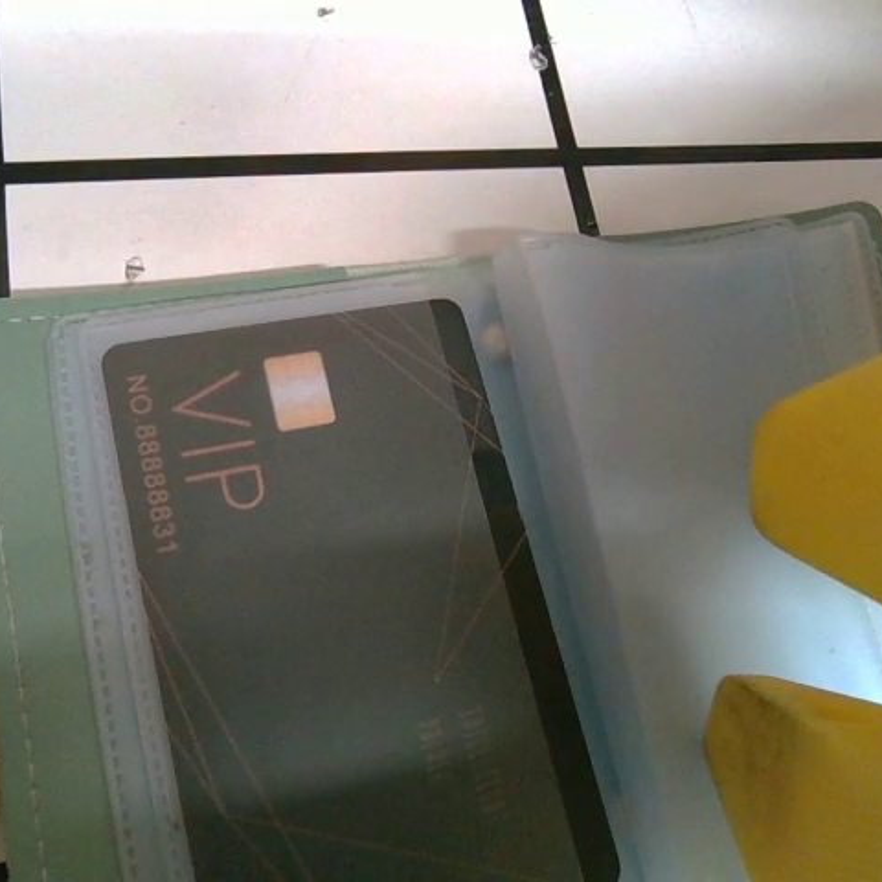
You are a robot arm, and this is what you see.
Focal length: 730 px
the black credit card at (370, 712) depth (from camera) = 94 mm
